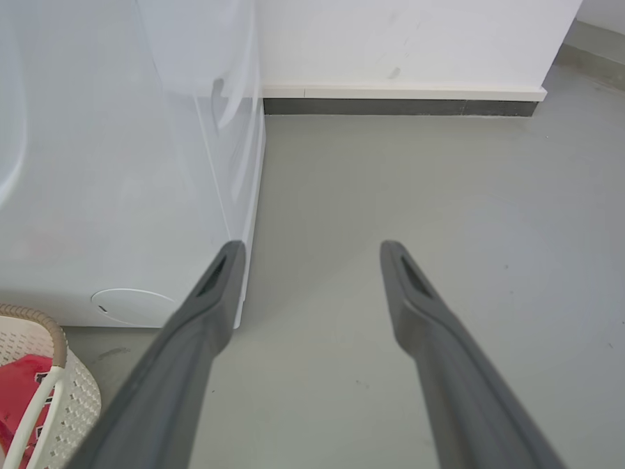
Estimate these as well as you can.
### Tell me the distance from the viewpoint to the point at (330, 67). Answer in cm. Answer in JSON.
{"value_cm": 79.5}

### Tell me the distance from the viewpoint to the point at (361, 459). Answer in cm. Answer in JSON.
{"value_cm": 40.2}

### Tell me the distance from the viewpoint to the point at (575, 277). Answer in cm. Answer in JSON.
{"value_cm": 57.1}

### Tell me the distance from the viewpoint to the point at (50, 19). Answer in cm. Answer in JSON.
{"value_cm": 17.2}

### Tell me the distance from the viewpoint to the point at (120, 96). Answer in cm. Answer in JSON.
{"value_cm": 20.7}

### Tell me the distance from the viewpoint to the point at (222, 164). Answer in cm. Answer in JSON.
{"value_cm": 36.9}

